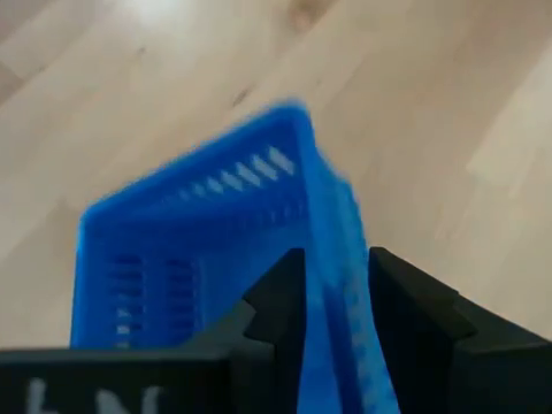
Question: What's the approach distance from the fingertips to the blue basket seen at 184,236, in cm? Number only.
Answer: 7.7

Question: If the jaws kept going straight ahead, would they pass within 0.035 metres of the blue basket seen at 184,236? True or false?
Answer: false

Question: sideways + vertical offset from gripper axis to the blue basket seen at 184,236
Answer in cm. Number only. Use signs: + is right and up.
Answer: -7.3, -2.6

